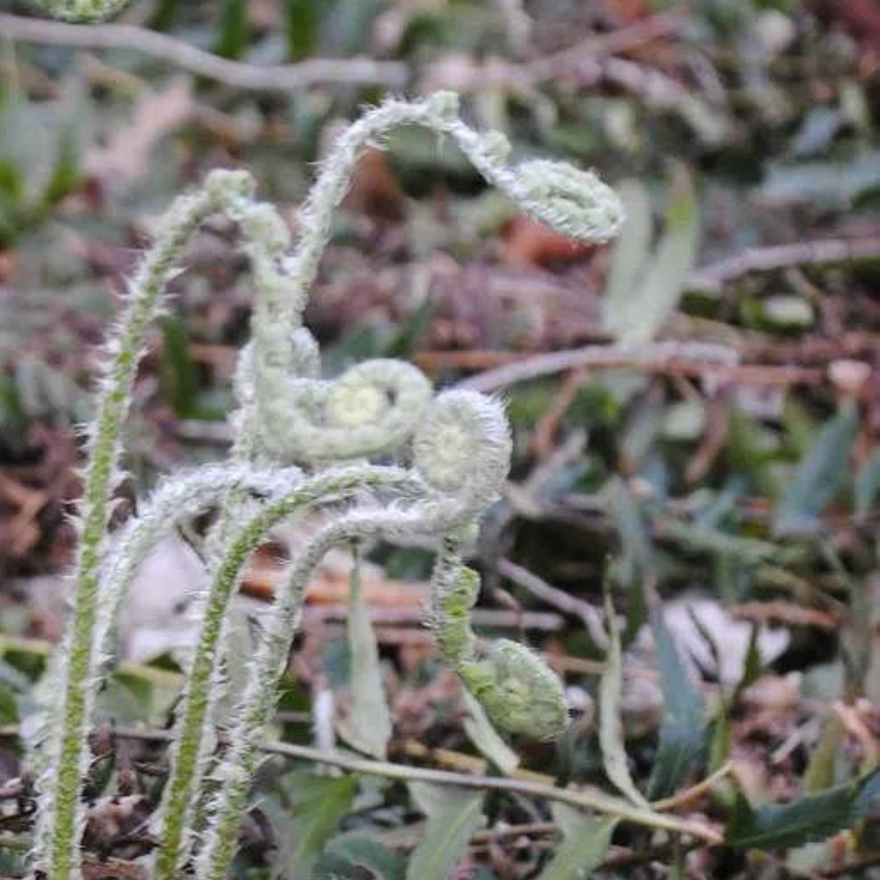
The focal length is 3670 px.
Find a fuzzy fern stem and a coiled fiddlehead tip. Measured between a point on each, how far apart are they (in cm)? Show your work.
Fuzzy fern stem: at (60, 829), depth ≈ 55.1 cm
Coiled fiddlehead tip: at (498, 663), depth ≈ 54.0 cm
Gap across the image ≈ 6.9 cm
Depth gap = 55.1 - 54.0 = 1.1 cm
Distance = √(gap across the image² + depth gap²) = √(6.9² + 1.1²) = 7.0 cm
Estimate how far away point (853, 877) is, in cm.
70.5
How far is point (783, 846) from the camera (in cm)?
67.9
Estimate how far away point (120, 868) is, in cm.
61.8
